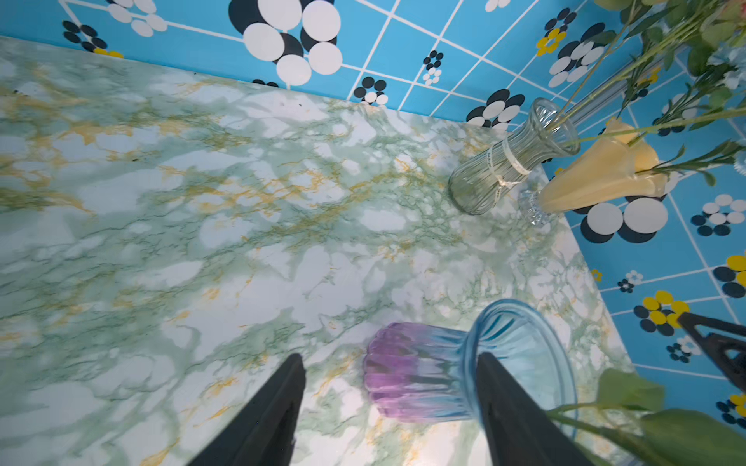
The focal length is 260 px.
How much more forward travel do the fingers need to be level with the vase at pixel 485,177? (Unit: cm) 38.6
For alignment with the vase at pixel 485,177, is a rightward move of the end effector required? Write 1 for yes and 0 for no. 1
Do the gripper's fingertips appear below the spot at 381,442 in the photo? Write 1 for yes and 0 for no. 0
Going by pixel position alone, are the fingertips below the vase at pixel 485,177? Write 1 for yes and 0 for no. 1
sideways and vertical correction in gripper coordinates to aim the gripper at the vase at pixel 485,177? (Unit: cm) 18.0 to the right, then 6.0 down
